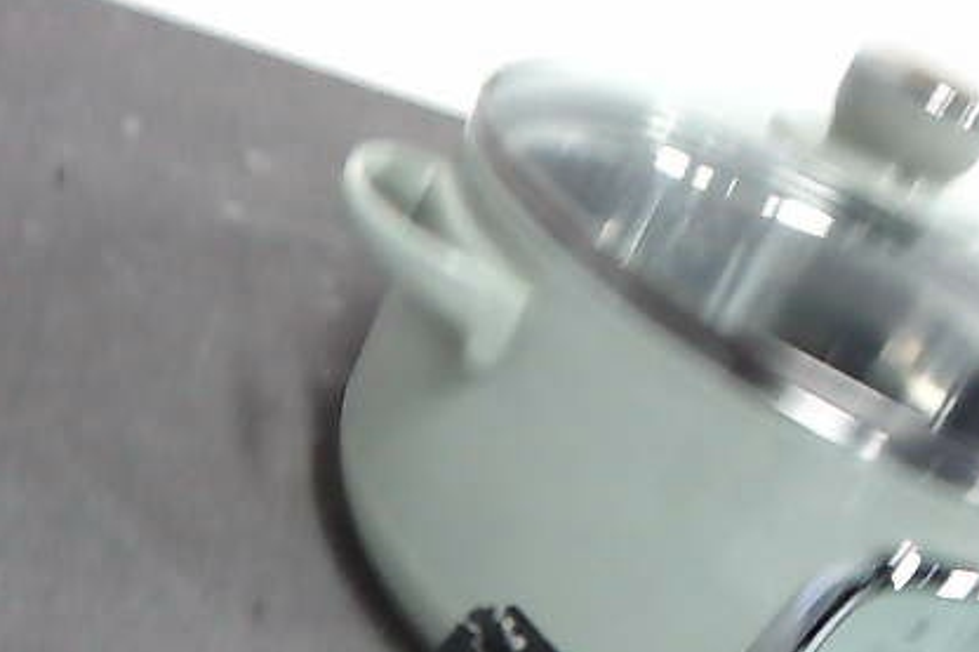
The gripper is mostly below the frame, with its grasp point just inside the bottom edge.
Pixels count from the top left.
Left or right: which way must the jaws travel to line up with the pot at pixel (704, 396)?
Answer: Right
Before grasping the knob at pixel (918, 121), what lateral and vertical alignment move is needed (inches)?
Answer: Right: 4.6 inches, up: 1.9 inches
